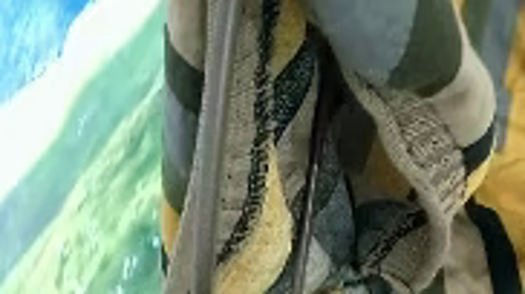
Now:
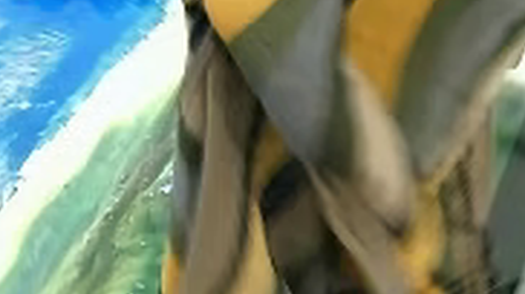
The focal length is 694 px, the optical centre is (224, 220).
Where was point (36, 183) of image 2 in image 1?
[82, 46]
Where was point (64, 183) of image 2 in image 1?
[116, 49]
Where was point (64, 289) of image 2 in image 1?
[109, 173]
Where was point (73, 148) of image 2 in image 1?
[128, 8]
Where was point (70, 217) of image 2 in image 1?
[120, 90]
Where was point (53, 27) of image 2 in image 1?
out of view
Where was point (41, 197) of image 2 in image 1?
[88, 63]
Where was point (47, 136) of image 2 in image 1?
out of view
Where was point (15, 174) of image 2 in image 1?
[60, 33]
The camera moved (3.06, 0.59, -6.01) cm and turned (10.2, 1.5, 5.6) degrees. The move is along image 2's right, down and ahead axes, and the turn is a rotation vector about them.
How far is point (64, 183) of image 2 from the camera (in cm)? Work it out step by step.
Match in image 1: (116, 49)
Lens distortion: small
Corrected for the turn = (116, 49) rotated by (-10.2, -1.5, -5.6) degrees = (90, 187)
Disparity in x = 90 - 64 = 26 px
Pixels from centre = 90 - 224 = -134 px
Depth = (focal length * move right - pixels from centre * move ahead) / disparity = (694 * 3.06 - (-134) * (-6.01)) / 26 = (2123.64 - 805.34) / 26 = 1318.3 / 26 = 50.7 cm
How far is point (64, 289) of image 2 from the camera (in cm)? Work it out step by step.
Match in image 1: (109, 173)
Lens distortion: small
Corrected for the turn = (109, 173) rotated by (-10.2, -1.5, -5.6) degrees = (92, 309)
Disparity in x = 92 - 64 = 28 px
Pixels from centre = 92 - 224 = -132 px
Depth = (focal length * move right - pixels from centre * move ahead) / disparity = (694 * 3.06 - (-132) * (-6.01)) / 28 = (2123.64 - 793.32) / 28 = 1330.32 / 28 = 47.5 cm
